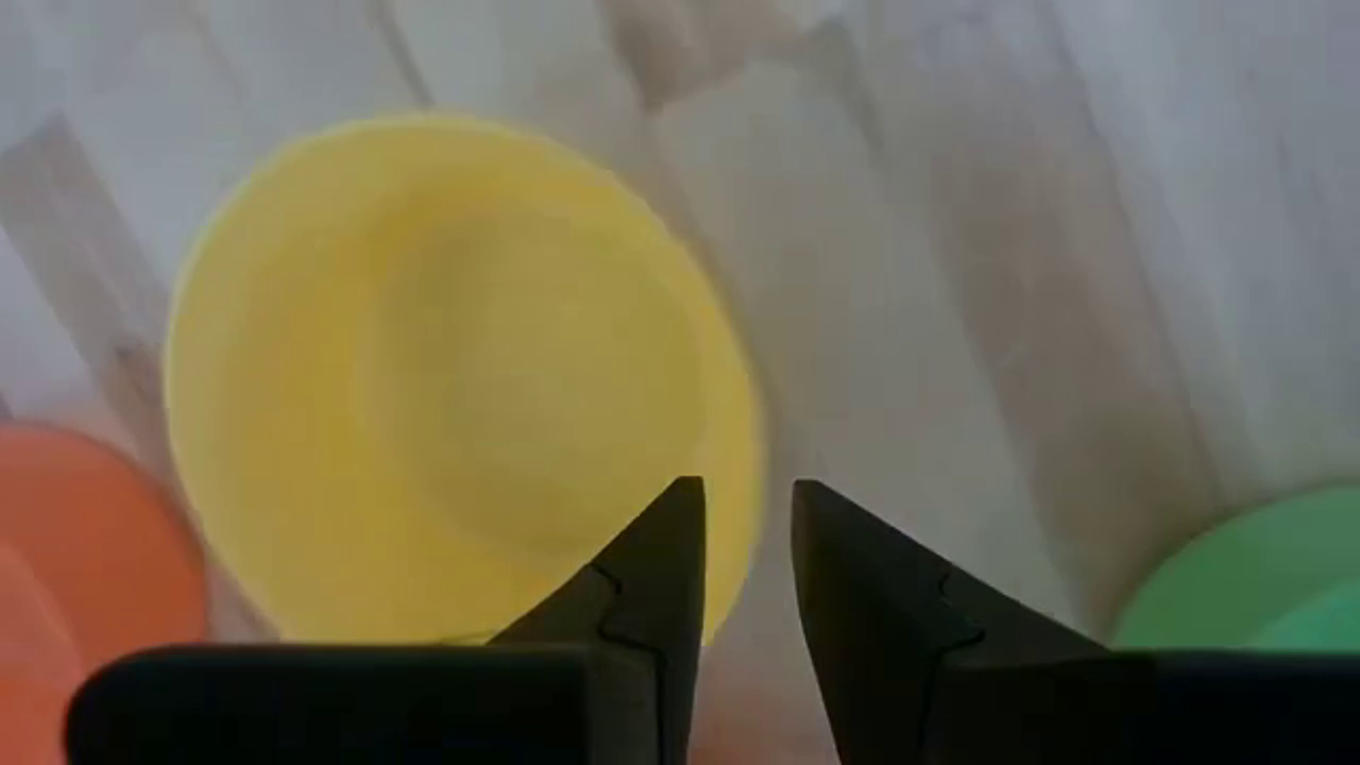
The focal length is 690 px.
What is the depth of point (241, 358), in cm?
14.7
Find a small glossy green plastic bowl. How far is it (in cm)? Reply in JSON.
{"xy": [1259, 585], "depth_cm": 12.2}
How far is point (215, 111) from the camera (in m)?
0.18
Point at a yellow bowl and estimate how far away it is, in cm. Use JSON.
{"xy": [460, 370], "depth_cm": 17.3}
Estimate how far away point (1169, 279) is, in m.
0.14
